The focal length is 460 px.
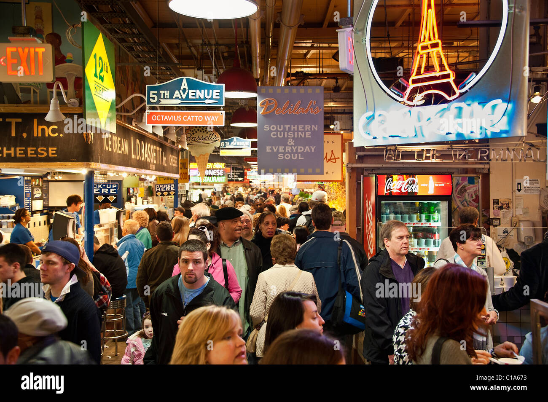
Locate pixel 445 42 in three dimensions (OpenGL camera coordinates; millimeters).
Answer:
(3847, 3545, -10227)

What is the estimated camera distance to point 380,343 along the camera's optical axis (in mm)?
3764

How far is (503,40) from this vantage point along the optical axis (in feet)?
13.0

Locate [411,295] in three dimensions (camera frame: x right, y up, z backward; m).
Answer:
(1.18, -0.81, -3.91)

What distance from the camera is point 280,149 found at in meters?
6.73

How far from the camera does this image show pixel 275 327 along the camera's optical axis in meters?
2.78

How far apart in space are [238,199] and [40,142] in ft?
33.2

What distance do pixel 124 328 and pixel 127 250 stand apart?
4.37 ft

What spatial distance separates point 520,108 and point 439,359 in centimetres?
254

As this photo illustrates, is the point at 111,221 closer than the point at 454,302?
No

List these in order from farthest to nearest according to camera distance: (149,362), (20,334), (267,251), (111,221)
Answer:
(111,221) > (267,251) > (149,362) > (20,334)

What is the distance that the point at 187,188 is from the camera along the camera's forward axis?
79.5 feet

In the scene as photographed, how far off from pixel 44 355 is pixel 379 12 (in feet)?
30.2

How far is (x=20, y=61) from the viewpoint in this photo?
16.4ft

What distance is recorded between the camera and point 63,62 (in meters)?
7.08

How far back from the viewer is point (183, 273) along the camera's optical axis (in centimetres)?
364

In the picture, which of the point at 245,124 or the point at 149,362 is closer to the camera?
the point at 149,362

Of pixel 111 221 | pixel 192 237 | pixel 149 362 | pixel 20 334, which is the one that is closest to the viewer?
pixel 20 334

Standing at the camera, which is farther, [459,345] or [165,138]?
[165,138]

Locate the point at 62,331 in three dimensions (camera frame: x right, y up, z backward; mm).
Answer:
(-1462, -904, -3152)

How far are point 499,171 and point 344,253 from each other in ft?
23.3

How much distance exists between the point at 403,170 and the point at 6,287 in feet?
29.1

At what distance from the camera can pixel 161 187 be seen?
15.2 meters
